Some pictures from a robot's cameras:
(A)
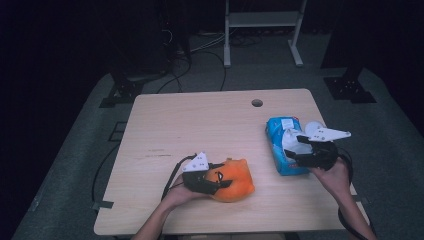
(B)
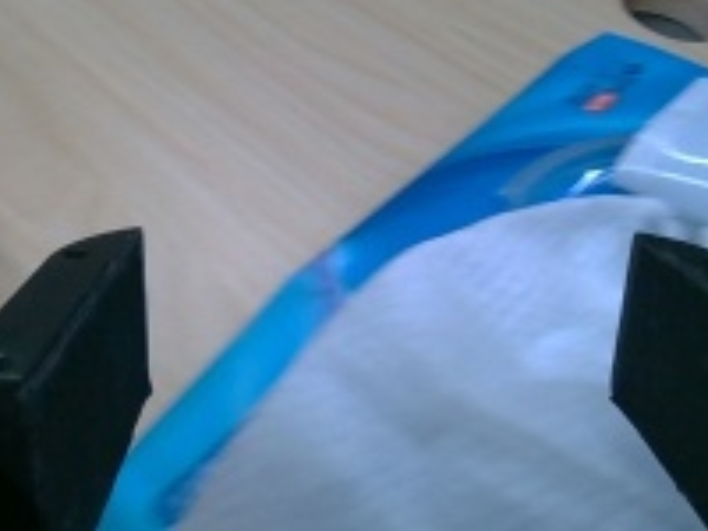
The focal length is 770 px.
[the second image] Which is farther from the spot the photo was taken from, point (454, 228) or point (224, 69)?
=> point (224, 69)
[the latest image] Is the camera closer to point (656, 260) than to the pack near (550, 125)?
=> yes
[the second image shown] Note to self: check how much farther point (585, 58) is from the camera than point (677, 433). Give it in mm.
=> ~137 millimeters
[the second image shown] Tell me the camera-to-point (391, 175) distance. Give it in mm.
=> ~275 millimeters
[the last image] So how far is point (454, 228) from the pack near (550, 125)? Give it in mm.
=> ~46 millimeters
